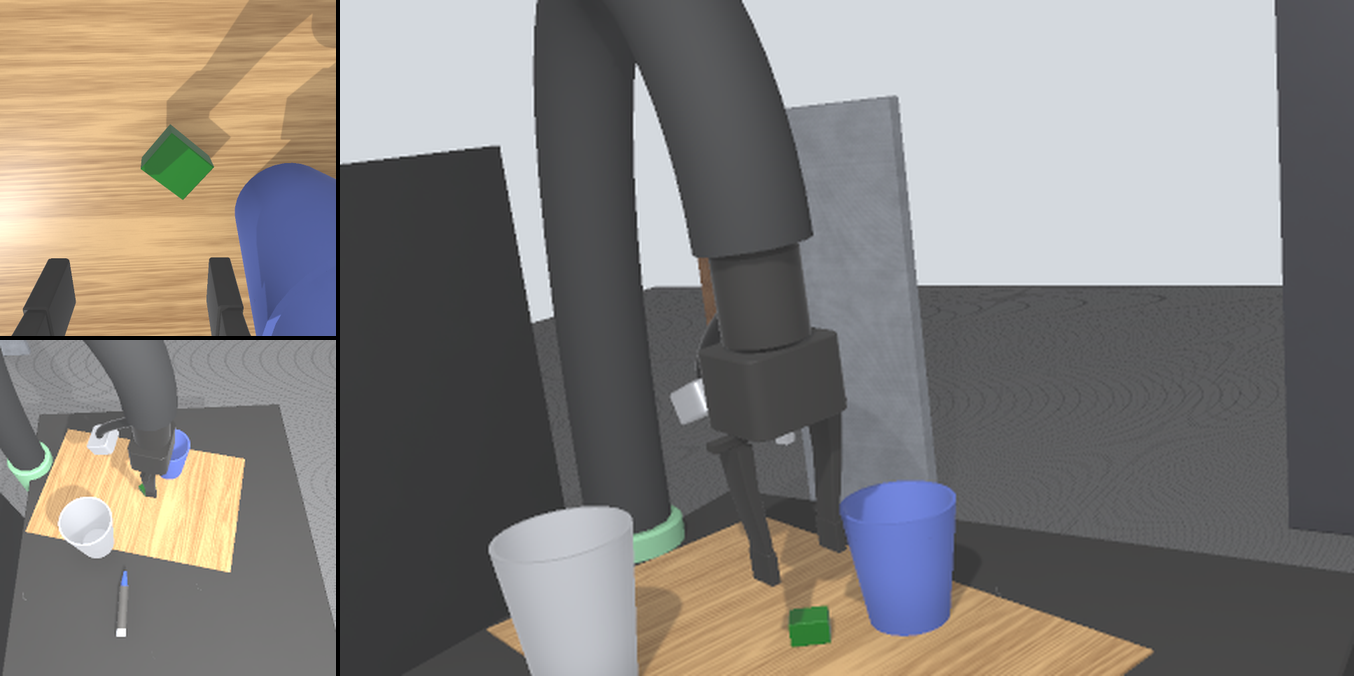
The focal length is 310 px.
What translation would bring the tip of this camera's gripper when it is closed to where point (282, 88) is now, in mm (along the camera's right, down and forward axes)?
(66, -79, 42)

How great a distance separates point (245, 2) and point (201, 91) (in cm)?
4.2

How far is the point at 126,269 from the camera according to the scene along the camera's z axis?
191 mm

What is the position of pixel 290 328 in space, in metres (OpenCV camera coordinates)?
(0.054, 0.072, 0.138)

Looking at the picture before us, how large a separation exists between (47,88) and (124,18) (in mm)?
49

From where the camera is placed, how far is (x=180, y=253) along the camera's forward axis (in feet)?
0.617

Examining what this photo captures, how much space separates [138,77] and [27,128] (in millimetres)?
61

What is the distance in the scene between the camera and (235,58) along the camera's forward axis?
14.7 cm

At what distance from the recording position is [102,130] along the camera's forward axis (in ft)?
0.516

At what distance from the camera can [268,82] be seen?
151 millimetres

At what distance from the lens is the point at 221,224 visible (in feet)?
0.595

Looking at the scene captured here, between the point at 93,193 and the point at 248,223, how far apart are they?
83 millimetres

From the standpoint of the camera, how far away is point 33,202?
6.74 inches

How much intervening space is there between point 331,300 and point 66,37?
176 millimetres

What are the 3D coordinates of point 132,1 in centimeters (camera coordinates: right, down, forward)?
(-1.6, -7.2, 13.6)

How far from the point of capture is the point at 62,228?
17.8cm

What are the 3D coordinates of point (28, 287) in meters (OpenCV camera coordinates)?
(-0.085, 0.073, 0.193)

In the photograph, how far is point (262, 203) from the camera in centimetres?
14.0

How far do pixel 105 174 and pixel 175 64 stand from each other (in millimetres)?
67
